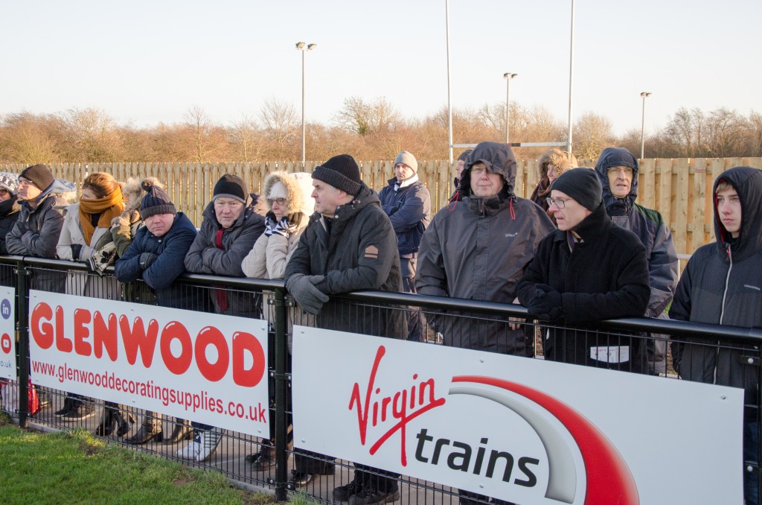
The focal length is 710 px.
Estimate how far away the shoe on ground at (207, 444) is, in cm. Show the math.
Edges: (204, 430), (204, 461)
Physical size ≈ 21.5 cm
Size in the image = 461 − 430 = 31 px
Distance from the camera = focal length × physical size ÷ size in the image = 710 × 21.5 ÷ 31 = 492.4 cm
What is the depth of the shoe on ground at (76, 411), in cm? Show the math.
Edges: (63, 420), (94, 405)
Physical size ≈ 28.0 cm
Size in the image = √((94 − 63)² + (420 − 405)²) = 34 px
Distance from the camera = focal length × physical size ÷ size in the image = 710 × 28.0 ÷ 34 = 584.7 cm
